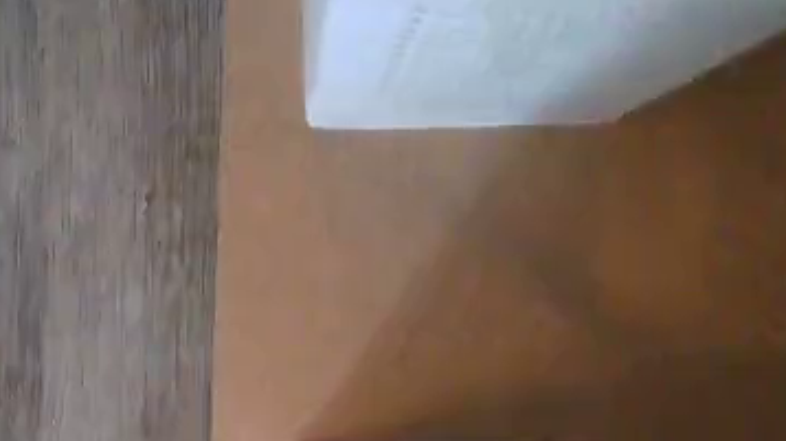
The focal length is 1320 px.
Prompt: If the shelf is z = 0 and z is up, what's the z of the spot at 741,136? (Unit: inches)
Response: 0.0

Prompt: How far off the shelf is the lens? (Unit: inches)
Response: 11.6

